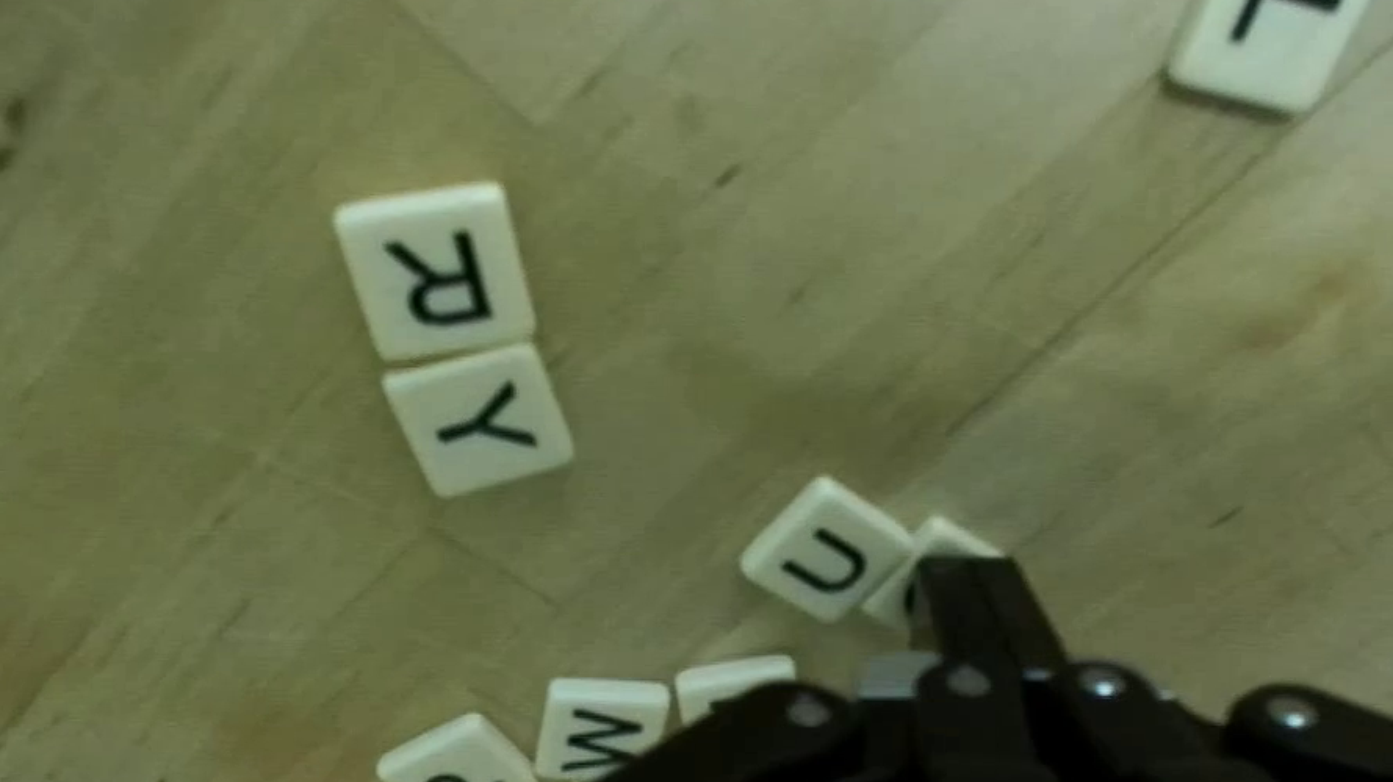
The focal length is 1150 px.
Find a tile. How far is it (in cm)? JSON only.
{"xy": [428, 243], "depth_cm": 12.8}
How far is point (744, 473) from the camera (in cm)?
15.9
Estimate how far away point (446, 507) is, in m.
0.154
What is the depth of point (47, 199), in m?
0.123
